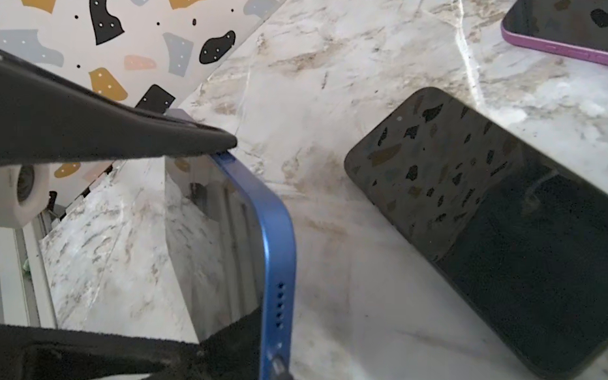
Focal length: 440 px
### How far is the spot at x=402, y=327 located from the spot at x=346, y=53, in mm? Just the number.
200

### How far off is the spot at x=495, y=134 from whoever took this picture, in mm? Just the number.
222

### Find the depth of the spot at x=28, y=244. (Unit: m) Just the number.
0.383

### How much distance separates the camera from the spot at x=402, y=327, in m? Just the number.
0.202

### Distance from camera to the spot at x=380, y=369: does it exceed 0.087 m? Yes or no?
Yes

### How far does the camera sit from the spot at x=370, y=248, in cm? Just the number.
23.1

